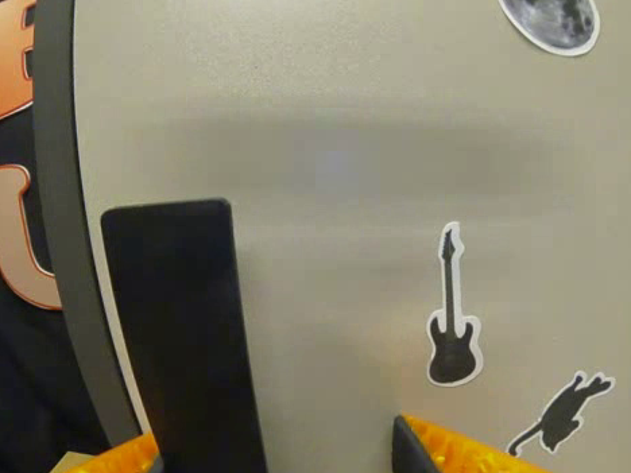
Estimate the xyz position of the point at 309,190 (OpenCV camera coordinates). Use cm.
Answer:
(-0.2, -1.5, 12.8)

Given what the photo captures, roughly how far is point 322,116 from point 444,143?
1.50 inches

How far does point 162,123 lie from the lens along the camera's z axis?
0.12 metres

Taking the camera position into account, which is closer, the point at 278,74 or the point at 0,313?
the point at 278,74

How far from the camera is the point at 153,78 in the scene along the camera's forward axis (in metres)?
0.12

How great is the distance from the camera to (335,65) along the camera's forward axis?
0.12 meters

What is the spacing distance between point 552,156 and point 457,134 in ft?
0.12

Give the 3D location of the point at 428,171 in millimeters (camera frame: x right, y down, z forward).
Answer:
(34, -22, 130)

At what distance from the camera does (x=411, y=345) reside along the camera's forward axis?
0.14m

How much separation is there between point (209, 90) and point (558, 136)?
0.378 ft

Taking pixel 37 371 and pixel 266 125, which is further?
pixel 37 371

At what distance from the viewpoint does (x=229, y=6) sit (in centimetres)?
11.7

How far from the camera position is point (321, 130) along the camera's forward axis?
12.5cm

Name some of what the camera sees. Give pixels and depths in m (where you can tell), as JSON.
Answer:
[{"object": "guitar", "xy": [453, 307], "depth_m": 0.138}, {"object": "shoe cabinet door", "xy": [436, 144], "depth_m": 0.129}, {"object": "long black handle", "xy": [193, 375]}, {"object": "moon", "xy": [548, 3]}]

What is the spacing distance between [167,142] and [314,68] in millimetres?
50

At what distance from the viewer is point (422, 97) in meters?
0.13

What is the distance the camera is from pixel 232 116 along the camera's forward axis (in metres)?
0.12
